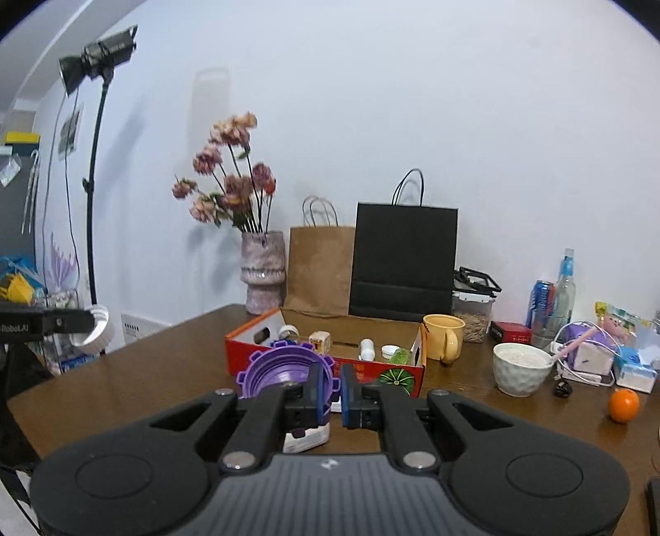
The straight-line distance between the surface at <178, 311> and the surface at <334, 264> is 743 mm.
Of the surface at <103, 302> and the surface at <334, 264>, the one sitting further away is the surface at <103, 302>.
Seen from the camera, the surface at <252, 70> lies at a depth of 862 mm.
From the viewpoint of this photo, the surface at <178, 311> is 1175 mm away.
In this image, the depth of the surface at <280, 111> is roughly 865 mm.
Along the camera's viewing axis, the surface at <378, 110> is 774 mm out.
